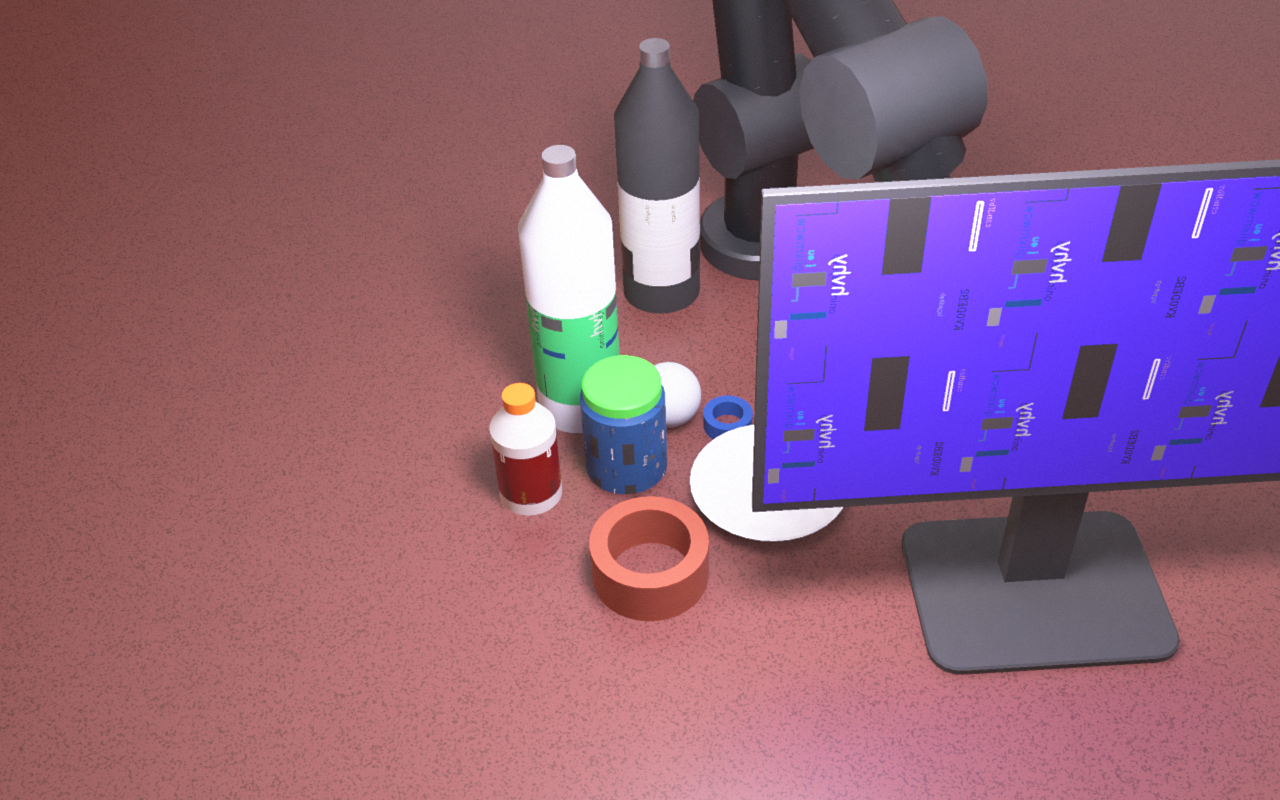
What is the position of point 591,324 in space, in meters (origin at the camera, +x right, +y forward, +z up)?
(-0.047, 1.322, 0.073)

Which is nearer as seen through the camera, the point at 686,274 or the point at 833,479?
the point at 833,479

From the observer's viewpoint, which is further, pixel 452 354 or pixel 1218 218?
pixel 452 354

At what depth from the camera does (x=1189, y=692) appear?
1169 millimetres

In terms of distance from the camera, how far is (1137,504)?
1323 millimetres

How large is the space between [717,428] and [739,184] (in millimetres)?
309

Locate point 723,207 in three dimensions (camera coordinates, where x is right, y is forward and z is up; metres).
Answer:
(0.099, 1.633, 0.228)

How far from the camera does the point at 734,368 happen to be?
1.48m

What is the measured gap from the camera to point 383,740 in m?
1.16

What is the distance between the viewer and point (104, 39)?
6.716 ft

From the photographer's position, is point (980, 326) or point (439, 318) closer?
point (980, 326)

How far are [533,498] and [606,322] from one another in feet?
0.60

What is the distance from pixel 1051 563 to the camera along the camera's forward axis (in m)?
1.23

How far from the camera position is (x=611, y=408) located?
127.3cm

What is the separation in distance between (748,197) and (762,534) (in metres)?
0.43

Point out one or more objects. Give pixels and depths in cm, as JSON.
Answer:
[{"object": "jar", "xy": [624, 424], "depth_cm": 128.2}]

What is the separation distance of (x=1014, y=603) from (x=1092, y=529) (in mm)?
123

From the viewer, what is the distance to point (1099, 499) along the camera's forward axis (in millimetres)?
1329
